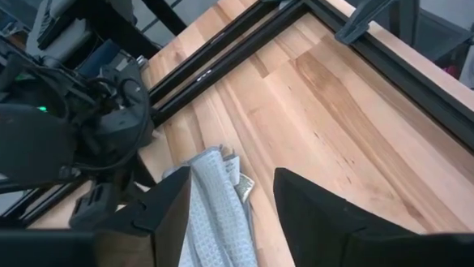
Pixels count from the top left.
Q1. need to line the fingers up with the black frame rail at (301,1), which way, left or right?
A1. That's right.

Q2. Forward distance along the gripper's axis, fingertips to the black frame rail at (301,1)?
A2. About 326 millimetres, forward only.

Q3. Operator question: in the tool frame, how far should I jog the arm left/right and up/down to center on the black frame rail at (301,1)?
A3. Move the gripper 118 millimetres to the right and 100 millimetres up.

